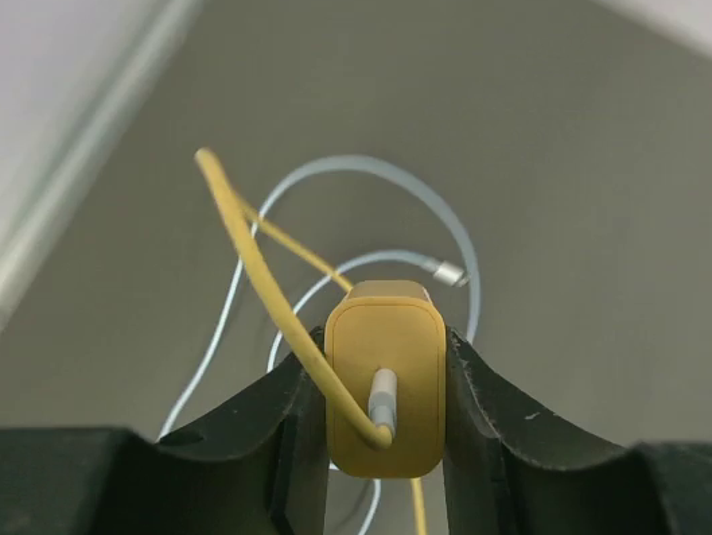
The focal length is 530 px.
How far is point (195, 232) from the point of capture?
340 millimetres

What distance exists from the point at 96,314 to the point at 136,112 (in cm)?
13.5

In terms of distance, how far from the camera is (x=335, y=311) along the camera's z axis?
0.122m

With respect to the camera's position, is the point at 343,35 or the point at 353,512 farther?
the point at 343,35

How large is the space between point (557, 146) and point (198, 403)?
28.9cm

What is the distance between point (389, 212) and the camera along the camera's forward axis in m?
0.345

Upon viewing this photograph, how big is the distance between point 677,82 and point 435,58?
178mm

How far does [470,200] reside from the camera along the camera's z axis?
348mm

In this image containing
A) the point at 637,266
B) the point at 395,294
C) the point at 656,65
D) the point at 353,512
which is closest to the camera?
the point at 395,294

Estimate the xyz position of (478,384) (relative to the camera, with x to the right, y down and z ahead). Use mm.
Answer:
(23, 22, 98)

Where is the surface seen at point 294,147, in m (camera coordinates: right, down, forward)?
(-0.041, -0.079, 0.351)

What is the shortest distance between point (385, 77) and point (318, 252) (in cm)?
13.1

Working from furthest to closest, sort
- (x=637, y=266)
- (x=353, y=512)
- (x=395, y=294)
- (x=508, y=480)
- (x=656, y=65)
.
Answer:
1. (x=656, y=65)
2. (x=637, y=266)
3. (x=353, y=512)
4. (x=395, y=294)
5. (x=508, y=480)

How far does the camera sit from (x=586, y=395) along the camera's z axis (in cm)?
32.7

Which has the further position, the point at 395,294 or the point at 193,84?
the point at 193,84

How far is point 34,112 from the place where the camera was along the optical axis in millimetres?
351

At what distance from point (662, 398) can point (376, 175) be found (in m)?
0.236

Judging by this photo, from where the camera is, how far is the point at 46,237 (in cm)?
33.9

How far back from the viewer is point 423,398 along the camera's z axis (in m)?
0.120

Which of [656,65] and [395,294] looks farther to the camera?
[656,65]

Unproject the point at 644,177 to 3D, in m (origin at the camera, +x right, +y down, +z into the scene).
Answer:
(0.200, -0.063, 0.353)

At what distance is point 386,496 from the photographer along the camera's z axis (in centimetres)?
31.4

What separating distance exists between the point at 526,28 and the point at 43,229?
354 millimetres
